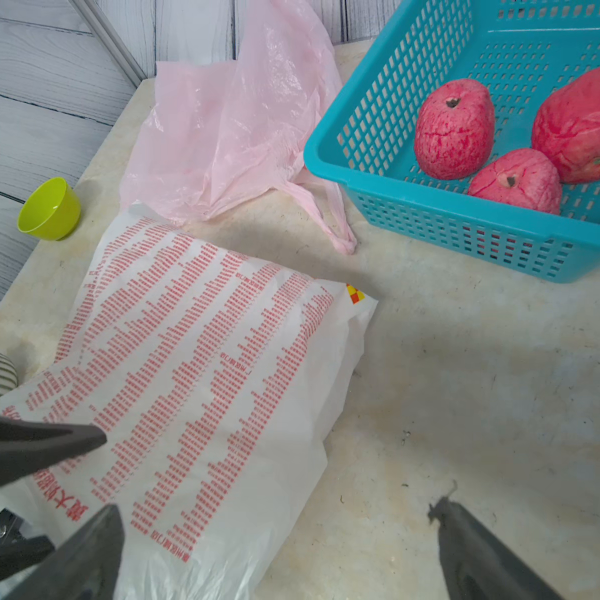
Input: Along the gripper's pointing direction, how far is the fingertip plane from the white plastic bag at pixel 204,364? Use mm.
Output: Approximately 123 millimetres.
Input: What is the lateral distance, with direction, from the gripper tips to the white plastic bag at pixel 204,364? Use mm.
Output: Left by 54 millimetres.
